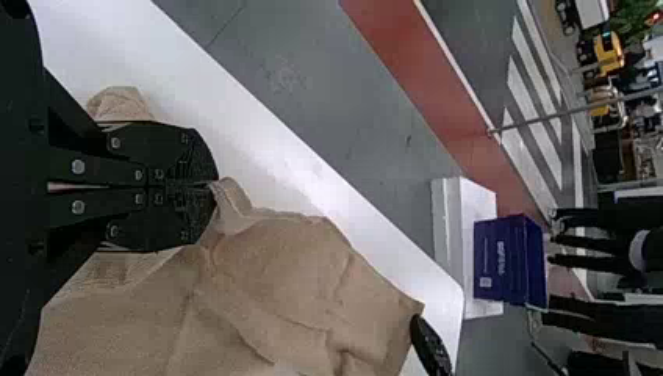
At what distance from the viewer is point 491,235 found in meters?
2.129

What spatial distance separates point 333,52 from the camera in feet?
6.025

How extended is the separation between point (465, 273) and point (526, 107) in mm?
3191

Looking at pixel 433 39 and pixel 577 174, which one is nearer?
pixel 433 39

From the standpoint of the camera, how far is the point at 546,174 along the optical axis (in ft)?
14.844

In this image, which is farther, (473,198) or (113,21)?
(473,198)

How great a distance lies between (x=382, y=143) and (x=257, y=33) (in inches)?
36.44

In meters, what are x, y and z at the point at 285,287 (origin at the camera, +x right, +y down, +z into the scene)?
(-0.055, 0.120, 0.403)

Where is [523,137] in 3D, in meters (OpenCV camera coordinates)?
(2.299, -0.594, 4.043)

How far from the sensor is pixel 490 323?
2709 millimetres

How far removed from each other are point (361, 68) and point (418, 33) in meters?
0.884

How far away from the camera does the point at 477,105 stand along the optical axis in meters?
3.202

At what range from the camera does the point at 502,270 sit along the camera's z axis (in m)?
2.017

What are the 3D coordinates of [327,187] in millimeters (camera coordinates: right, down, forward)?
(-6, 1, 536)

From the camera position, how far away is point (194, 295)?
0.353 metres

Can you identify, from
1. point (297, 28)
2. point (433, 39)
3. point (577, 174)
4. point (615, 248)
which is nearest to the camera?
point (297, 28)

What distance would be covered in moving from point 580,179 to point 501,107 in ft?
12.451

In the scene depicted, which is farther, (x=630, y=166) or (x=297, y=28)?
(x=630, y=166)

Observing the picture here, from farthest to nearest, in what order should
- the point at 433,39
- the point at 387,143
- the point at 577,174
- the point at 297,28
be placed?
1. the point at 577,174
2. the point at 433,39
3. the point at 387,143
4. the point at 297,28

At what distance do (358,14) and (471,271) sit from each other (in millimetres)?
1755

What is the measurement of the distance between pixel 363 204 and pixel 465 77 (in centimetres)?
295.7

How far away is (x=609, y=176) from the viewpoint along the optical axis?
721.8 centimetres

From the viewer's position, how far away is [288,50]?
160.7cm
